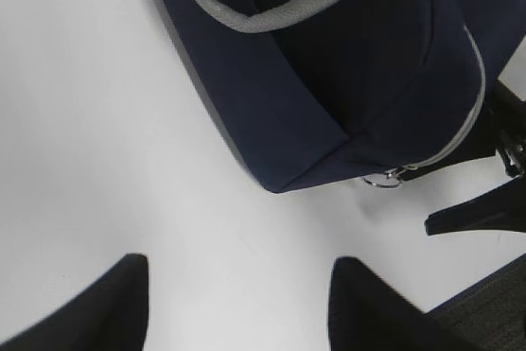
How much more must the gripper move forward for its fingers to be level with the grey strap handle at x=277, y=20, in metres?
0.167 m
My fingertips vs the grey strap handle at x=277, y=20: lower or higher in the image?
lower
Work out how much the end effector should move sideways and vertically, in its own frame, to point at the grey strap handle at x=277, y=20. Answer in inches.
right 0.7 in, then up 2.7 in
